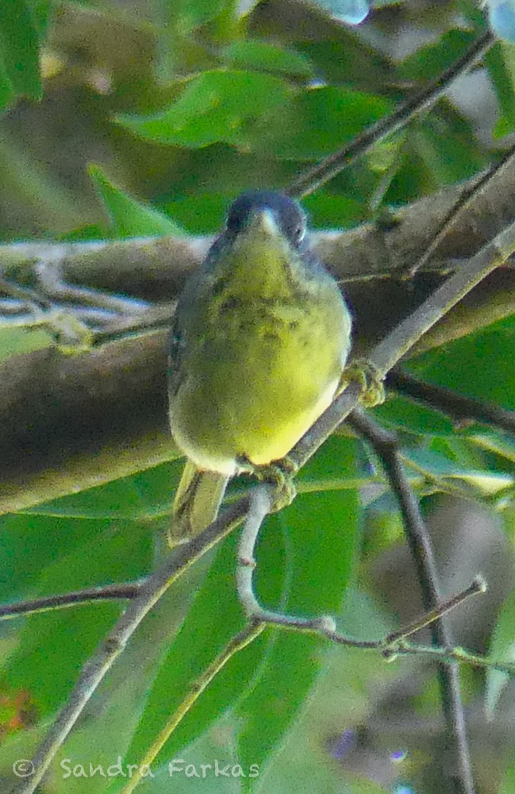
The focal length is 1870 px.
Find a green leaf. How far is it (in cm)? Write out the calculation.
Pixel: (268, 654)
Edges: (163, 759), (354, 445)
Span in pixels = √((354 - 163)² + (759 - 445)²) = 368 px
Physical span ≈ 9.0 cm
Depth = focal length · physical span / span in pixels = 1870 · 9.0 / 368 = 45.7 cm
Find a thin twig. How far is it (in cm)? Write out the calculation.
Pixel: (389, 122)
Edges: (292, 195), (493, 40)
Span in pixels = √((493 - 292)² + (195 - 40)²) = 254 px
Physical span ≈ 6.3 cm
Depth = focal length · physical span / span in pixels = 1870 · 6.3 / 254 = 46.4 cm
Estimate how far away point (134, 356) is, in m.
0.458
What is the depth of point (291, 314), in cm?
42.4
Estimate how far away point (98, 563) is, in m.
0.472
